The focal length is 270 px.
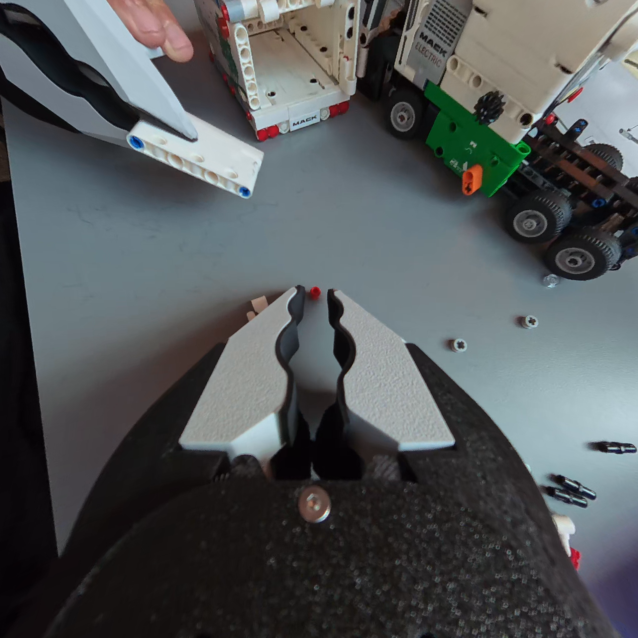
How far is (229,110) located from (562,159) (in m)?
0.22

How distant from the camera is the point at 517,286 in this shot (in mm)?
167

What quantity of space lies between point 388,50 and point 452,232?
4.55 inches

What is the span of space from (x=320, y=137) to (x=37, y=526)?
0.28 meters

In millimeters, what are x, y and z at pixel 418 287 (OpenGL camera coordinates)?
(61, 19, -164)

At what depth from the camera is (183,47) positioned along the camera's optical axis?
0.14 metres

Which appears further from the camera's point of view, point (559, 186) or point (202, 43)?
point (202, 43)

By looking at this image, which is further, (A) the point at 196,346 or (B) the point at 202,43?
(B) the point at 202,43

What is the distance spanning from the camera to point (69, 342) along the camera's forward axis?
0.481ft

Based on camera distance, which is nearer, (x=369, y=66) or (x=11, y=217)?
(x=369, y=66)

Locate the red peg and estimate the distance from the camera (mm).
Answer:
(314, 292), 155 mm

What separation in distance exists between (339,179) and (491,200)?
106 millimetres

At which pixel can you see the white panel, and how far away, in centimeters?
[197,159], 12.8 centimeters

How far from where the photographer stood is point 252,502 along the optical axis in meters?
0.05

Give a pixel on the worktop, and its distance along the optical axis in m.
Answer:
[345,224], 0.175 m

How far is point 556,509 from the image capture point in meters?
0.13

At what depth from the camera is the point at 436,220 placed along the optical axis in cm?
17.9

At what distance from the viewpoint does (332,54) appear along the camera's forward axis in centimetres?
17.7

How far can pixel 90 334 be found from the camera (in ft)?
0.49

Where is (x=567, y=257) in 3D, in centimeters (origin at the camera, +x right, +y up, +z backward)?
(14.7, 3.7, -15.9)
